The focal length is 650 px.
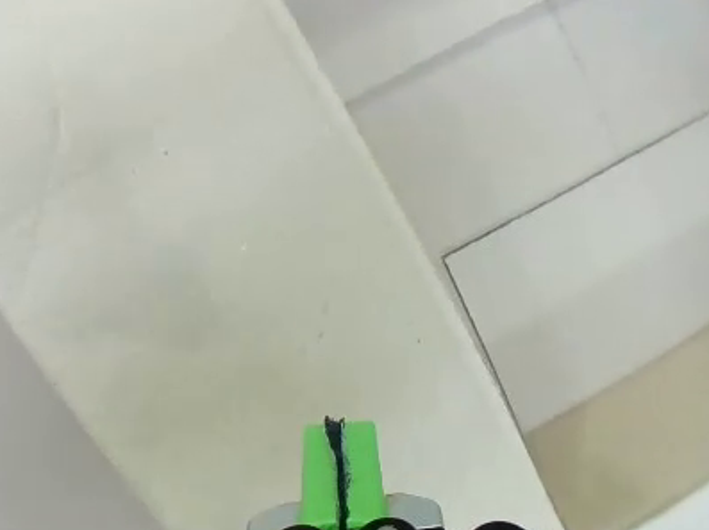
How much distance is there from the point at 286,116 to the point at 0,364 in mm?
246

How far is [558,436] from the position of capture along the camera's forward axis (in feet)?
1.174

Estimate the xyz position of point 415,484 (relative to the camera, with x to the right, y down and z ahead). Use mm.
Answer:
(26, 90, 255)

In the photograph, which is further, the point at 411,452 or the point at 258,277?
the point at 411,452

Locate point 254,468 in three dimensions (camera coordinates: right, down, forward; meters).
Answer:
(-0.037, 0.076, 0.232)

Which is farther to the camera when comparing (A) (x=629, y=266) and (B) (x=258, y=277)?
(A) (x=629, y=266)

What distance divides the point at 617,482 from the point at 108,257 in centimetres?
26.6

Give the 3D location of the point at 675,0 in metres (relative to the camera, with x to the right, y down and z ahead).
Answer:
(0.182, -0.147, 0.312)

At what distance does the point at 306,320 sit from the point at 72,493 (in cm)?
24.3

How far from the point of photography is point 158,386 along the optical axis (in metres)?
0.215

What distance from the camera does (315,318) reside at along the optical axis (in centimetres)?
23.2

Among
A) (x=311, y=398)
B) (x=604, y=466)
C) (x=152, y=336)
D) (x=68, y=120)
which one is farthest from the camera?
(x=604, y=466)

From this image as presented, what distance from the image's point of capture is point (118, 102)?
19.7 cm

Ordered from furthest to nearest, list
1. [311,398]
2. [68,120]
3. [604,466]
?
[604,466], [311,398], [68,120]

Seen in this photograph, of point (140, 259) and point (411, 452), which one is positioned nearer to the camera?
point (140, 259)

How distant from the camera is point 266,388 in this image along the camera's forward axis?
23.0 centimetres

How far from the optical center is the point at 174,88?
0.203 meters

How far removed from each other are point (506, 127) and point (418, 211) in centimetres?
6.3

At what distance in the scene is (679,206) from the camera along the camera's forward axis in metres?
0.343

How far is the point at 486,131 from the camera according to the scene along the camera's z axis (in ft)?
1.064

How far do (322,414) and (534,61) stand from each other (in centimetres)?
20.8

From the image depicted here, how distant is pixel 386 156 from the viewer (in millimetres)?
324

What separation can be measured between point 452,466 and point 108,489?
0.229 meters
